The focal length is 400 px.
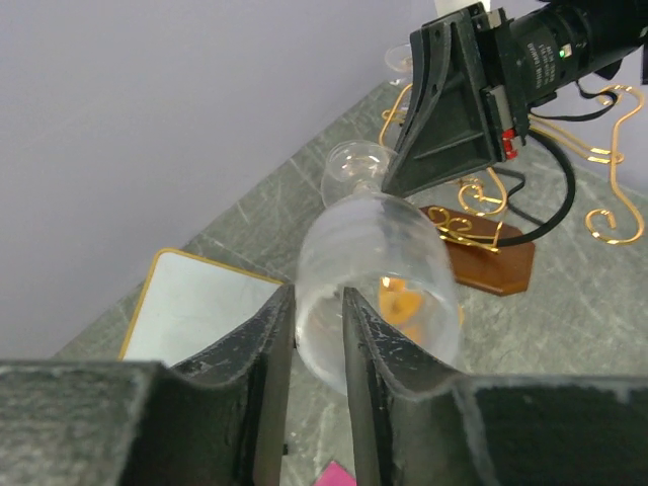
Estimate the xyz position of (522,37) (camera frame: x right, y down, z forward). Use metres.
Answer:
(0.129, -0.134, 0.253)

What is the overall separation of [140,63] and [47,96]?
11.7 centimetres

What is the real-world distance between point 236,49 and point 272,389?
61.3 cm

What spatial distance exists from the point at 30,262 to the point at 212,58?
38.2 centimetres

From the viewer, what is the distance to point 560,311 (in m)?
0.61

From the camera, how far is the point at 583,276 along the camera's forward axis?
634 mm

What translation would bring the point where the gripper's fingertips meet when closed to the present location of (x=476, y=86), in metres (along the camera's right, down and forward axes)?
(0.098, -0.121, 0.105)

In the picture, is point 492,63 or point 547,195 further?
point 547,195

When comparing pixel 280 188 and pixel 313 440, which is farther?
pixel 280 188

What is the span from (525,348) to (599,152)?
29.4 centimetres

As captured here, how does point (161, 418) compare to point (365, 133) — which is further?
point (365, 133)

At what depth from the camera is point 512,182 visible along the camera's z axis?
2.461ft

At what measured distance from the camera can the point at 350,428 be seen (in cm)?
54.5

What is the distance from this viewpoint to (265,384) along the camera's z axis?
3.31 inches

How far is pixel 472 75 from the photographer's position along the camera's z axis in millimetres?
251

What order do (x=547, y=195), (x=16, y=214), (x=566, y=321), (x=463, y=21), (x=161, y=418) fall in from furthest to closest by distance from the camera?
(x=547, y=195), (x=566, y=321), (x=16, y=214), (x=463, y=21), (x=161, y=418)

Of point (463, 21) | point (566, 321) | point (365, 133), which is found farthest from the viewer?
point (365, 133)

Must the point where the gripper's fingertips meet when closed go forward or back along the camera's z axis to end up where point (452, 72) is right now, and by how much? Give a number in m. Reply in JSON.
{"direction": "forward", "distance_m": 0.108}

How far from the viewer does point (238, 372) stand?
7.2 centimetres

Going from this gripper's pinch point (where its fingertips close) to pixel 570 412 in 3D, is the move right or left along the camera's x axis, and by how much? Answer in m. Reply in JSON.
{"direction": "right", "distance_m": 0.019}

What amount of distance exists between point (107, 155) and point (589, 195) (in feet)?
2.63

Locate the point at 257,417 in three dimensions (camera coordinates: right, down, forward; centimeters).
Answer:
(-1.2, 3.3, 7.5)

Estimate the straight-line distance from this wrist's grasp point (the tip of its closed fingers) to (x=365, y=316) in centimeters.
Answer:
4.1

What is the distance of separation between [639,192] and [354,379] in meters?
0.85

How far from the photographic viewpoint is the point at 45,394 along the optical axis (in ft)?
0.11

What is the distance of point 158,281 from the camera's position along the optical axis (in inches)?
21.56

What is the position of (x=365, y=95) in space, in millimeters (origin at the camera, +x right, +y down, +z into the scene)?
(97, -348, 917)
